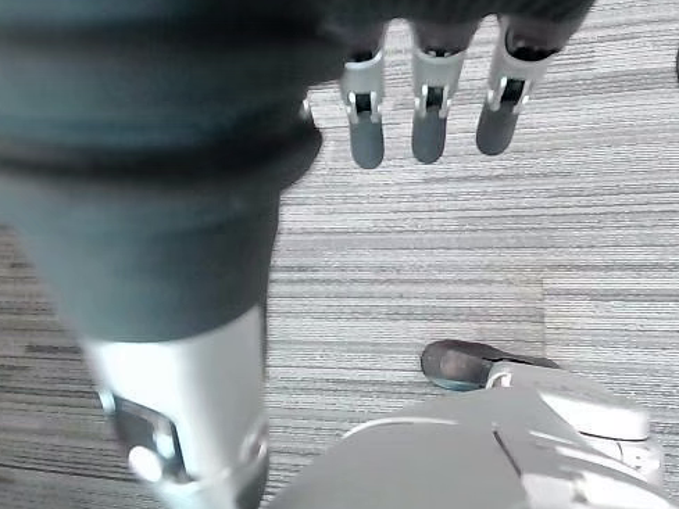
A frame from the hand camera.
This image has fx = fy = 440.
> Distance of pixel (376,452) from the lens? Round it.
11 cm
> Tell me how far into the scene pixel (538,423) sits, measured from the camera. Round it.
13 cm
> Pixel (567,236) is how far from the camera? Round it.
55 cm
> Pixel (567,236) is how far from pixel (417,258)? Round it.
19 cm
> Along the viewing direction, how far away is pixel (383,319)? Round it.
58 cm
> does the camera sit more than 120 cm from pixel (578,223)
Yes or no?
No
